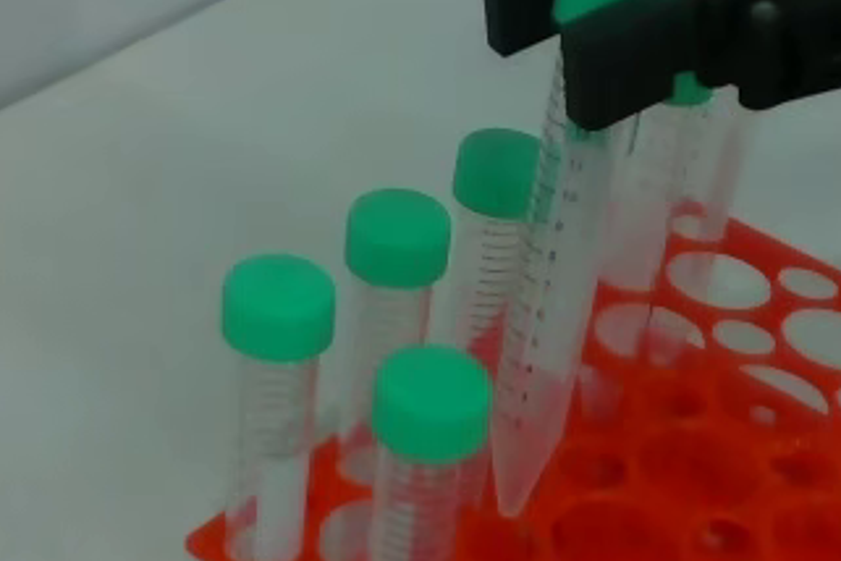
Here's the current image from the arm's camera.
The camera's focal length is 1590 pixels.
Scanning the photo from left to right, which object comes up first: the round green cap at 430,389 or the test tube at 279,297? the test tube
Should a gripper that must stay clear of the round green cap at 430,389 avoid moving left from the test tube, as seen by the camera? no
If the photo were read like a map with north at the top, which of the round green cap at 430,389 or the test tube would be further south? the round green cap
